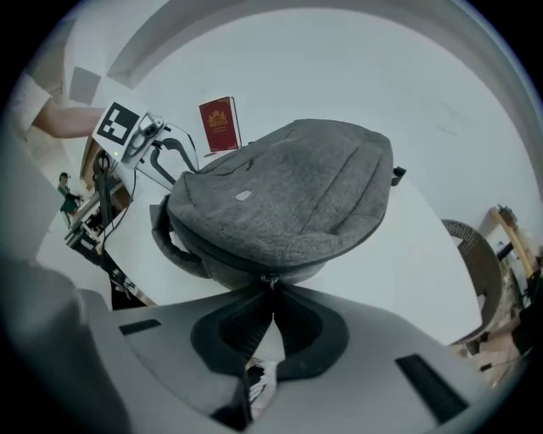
**Question:** For this image, is point 250,139 less than 30 in away from the camera? Write 1 for yes and 0 for no.
**Answer:** 1

**Question:** Is it point 334,119 or point 175,140 that's farther from the camera?
**Answer:** point 334,119

**Question:** Point 271,118: less than 32 in from camera? Write 1 for yes and 0 for no.
**Answer:** 1

**Question:** I want to know how far point 260,132 is from point 181,290. Use inches. A rough figure will do.
**Answer:** ~23 in

**Question:** What's the distance from my viewpoint to point 181,290 in inches? A rough figure will do.
**Answer:** ~4 in

**Question:** Depth to point 260,132, please. Use inches. A rough figure will do.
**Answer:** ~19 in

